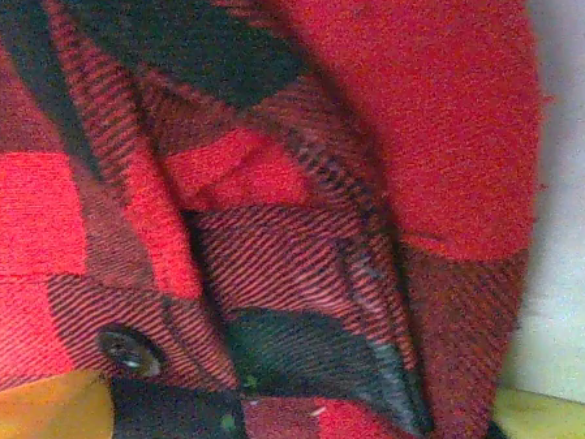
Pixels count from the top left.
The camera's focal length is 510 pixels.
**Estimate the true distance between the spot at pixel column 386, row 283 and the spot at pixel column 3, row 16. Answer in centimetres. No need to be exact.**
6 centimetres

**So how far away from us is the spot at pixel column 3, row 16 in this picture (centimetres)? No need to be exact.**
6 centimetres

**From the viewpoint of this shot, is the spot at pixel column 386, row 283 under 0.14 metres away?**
Yep

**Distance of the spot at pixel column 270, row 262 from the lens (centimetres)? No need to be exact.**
7 centimetres

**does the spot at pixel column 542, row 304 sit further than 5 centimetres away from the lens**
Yep

